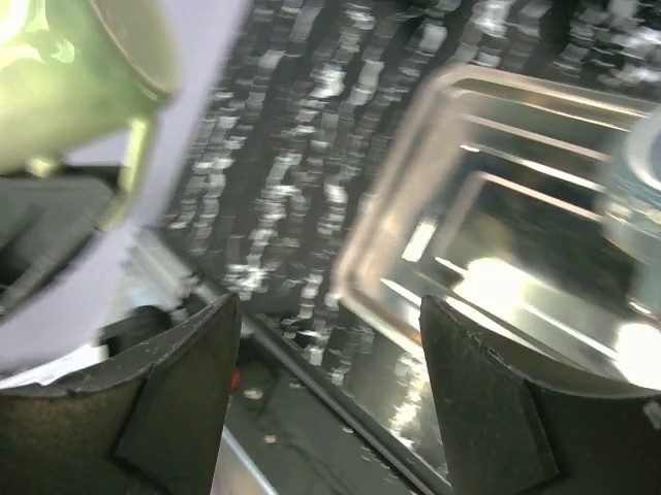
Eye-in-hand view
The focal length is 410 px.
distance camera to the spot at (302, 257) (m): 0.474
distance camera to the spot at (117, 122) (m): 0.164
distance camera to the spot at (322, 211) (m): 0.465
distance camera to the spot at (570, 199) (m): 0.316
